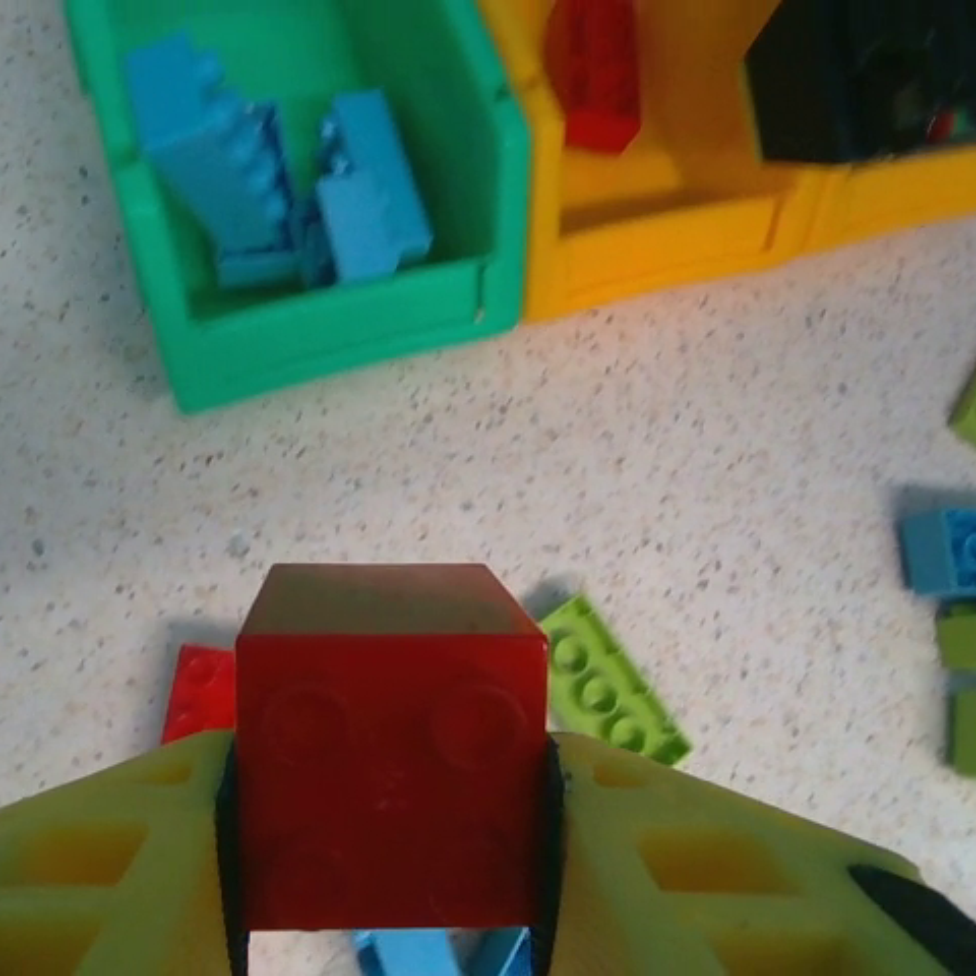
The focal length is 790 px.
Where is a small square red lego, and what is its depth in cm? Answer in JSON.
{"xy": [391, 700], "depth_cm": 8.1}
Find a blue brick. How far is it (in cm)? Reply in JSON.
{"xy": [964, 554], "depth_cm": 28.8}
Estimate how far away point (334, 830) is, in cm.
8.1
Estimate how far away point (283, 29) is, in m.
0.32
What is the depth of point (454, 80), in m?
0.25
